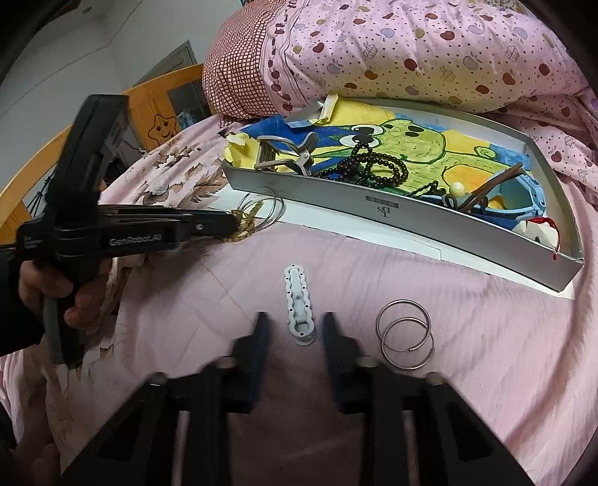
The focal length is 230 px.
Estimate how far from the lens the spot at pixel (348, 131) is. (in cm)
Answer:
~28.1 cm
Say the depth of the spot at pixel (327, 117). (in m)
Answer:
~0.307 m
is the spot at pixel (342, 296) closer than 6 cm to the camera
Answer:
no
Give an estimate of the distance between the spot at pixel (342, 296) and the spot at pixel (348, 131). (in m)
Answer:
~0.257 m
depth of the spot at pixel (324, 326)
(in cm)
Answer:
~11.1 cm
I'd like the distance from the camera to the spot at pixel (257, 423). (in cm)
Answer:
~9.0 cm
